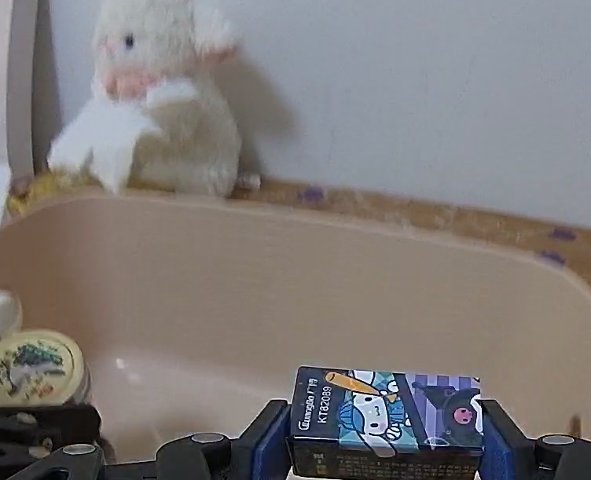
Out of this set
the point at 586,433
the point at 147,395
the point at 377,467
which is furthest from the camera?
the point at 147,395

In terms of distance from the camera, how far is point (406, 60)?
1.726 ft

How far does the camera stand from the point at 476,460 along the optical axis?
0.117m

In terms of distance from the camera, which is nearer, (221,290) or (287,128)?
(221,290)

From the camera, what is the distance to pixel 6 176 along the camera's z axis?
363 millimetres

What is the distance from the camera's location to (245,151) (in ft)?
2.089

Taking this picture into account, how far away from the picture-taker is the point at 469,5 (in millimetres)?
481

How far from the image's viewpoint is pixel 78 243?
1.088ft

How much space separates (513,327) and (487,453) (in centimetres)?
15.8

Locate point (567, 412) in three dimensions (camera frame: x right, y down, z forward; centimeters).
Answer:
(10.9, 7.0, 21.4)

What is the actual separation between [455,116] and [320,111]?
135 mm

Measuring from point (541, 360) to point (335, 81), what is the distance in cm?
38.8

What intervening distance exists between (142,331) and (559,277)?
0.244 meters

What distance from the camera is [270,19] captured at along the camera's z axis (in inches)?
21.99

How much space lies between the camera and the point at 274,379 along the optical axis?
0.332 meters

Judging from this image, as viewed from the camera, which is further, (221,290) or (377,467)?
(221,290)

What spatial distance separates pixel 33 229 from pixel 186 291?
9.7 centimetres

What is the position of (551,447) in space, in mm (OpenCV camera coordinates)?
(44, 36, 91)

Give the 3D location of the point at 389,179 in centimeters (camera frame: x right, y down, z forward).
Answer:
(9.3, -6.1, 58.7)

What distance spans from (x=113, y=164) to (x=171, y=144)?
0.196 feet

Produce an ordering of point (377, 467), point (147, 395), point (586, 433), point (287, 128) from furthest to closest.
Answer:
point (287, 128) → point (147, 395) → point (586, 433) → point (377, 467)

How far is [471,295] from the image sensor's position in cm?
26.3

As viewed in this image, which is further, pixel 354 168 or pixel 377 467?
pixel 354 168
